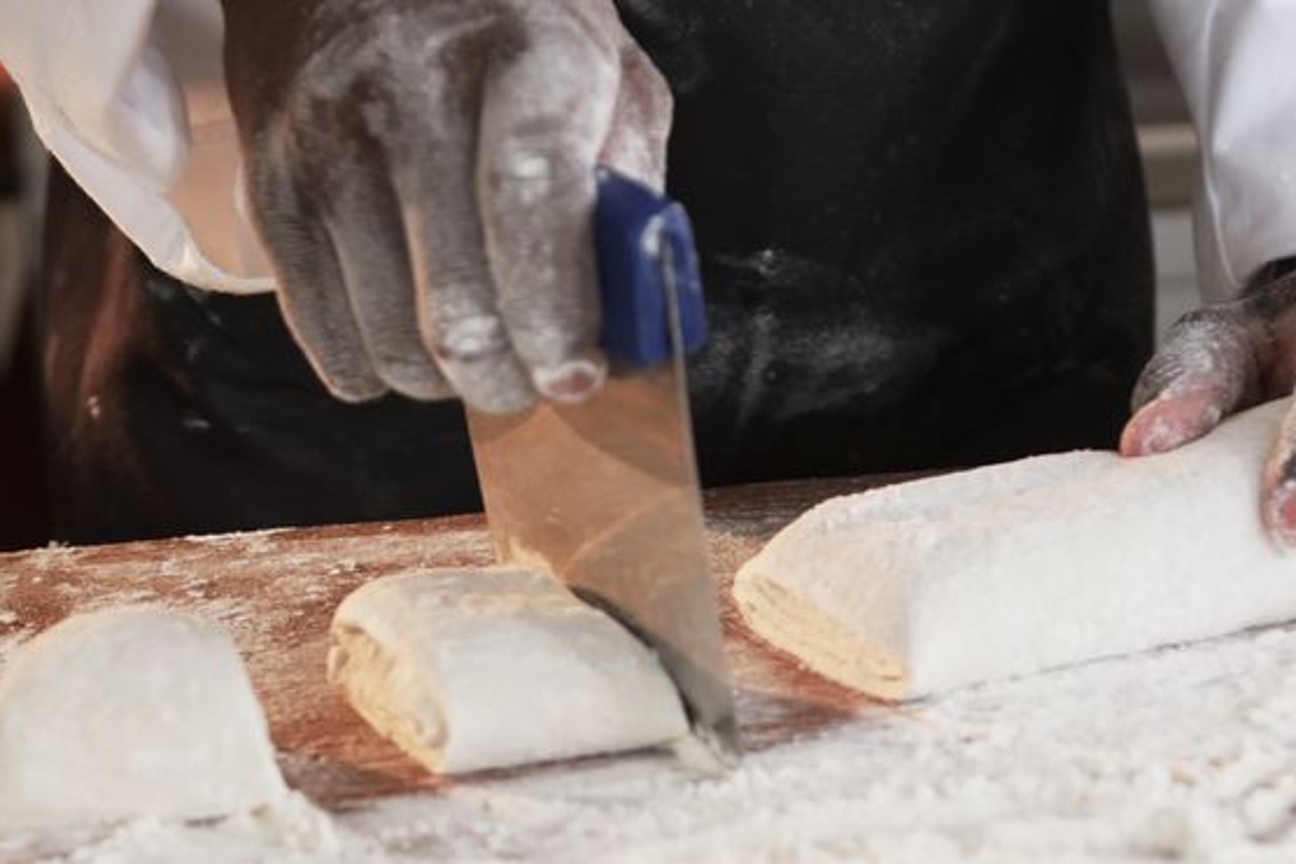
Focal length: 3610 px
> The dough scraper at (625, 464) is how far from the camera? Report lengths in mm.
I'd estimate 967 mm.
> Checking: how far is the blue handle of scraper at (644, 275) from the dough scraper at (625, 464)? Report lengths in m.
Close to 0.074 m.
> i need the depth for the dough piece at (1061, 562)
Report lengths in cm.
About 102.3 cm from the camera.
